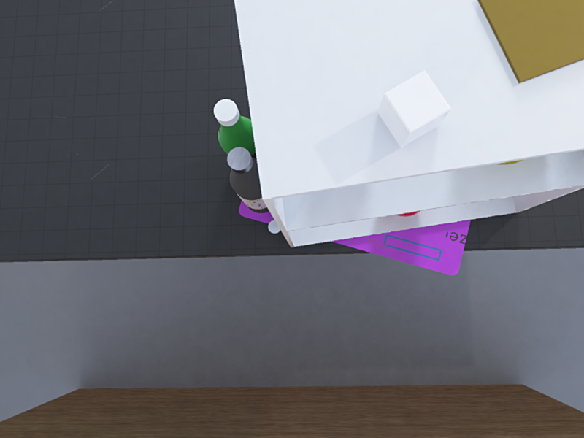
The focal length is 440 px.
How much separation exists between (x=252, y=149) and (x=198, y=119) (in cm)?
20.7

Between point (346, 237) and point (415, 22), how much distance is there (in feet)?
1.422

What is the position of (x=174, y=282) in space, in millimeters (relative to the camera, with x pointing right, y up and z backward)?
(-374, -202, -1412)

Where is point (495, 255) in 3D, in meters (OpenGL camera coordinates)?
(0.631, -0.114, -1.372)

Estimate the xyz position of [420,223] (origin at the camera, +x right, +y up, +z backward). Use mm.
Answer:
(220, -8, -754)

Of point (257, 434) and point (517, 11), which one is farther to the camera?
point (257, 434)

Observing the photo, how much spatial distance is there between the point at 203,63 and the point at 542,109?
63.5 centimetres

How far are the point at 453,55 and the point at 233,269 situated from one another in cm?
113.1

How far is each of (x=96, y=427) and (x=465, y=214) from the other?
2.919ft

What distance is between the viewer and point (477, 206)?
754mm

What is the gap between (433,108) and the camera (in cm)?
32.2

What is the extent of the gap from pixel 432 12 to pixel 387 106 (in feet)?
0.351

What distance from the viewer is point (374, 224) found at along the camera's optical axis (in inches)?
29.86

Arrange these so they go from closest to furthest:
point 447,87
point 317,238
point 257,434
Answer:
point 447,87, point 317,238, point 257,434

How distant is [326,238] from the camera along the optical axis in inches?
29.88

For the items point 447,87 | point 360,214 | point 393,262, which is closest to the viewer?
point 447,87

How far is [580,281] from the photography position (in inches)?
53.01

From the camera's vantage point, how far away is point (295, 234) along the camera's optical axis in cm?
76.3

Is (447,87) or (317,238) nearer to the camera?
(447,87)

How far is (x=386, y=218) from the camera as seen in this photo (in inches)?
29.88

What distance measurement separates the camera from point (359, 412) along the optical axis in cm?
104.4

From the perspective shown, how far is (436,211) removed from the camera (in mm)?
756

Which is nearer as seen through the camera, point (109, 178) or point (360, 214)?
point (360, 214)
